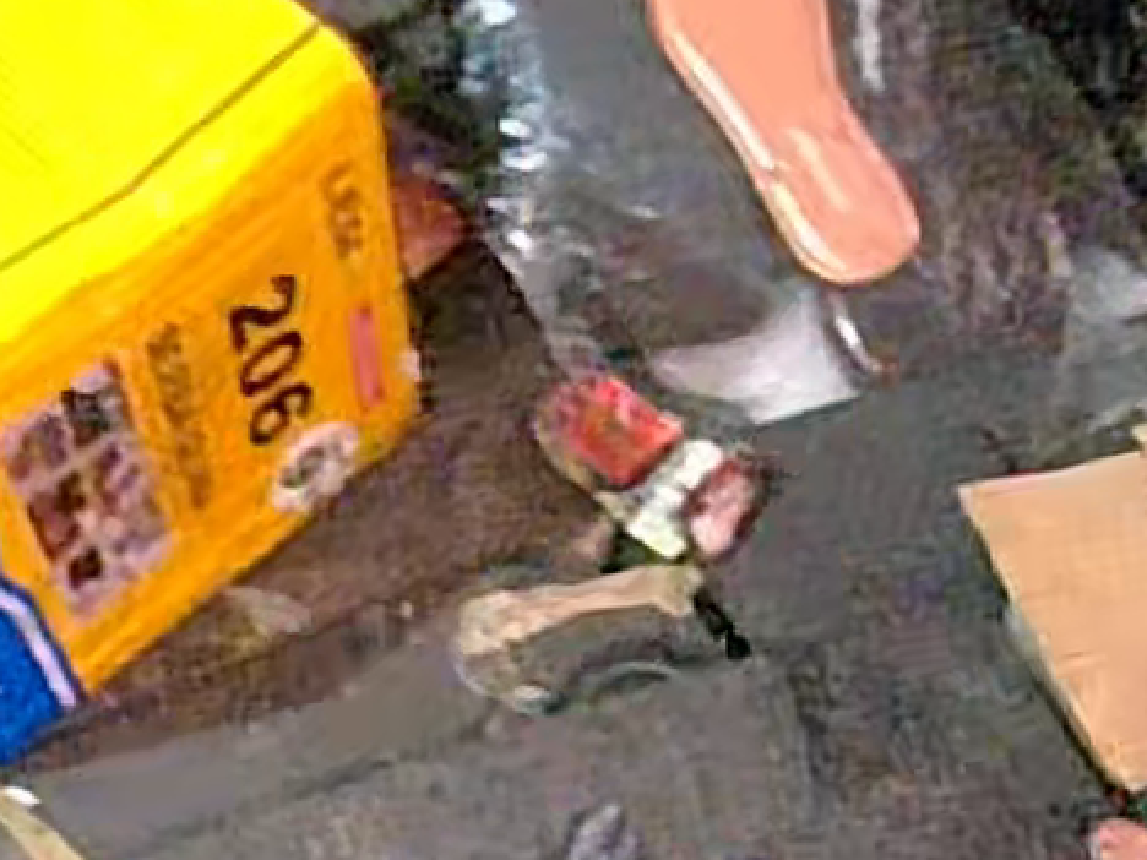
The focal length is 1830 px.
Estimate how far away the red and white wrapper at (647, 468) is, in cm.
85.6
